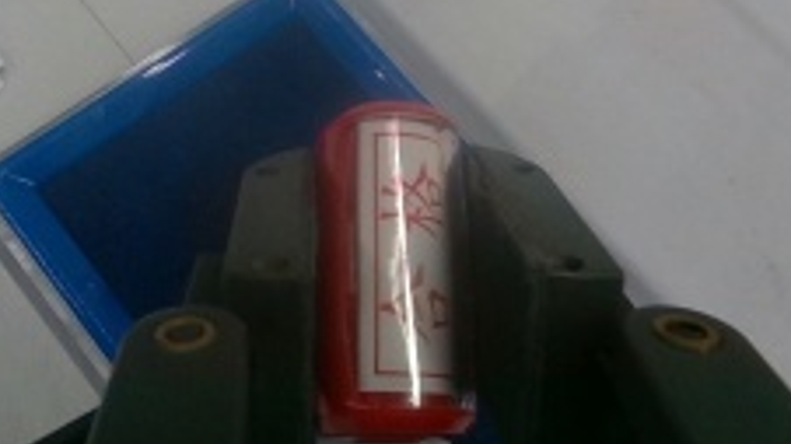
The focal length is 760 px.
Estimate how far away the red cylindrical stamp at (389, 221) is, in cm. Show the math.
True size ≈ 4.1 cm
Edges: (386, 102), (397, 438)
Size in the image = √((397 - 386)² + (438 - 102)²) = 336 px
Depth = focal length · true size / size in the image = 760 · 4.1 / 336 = 9.3 cm
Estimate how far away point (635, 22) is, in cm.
19.5
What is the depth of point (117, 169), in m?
0.15
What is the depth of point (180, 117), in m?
0.15
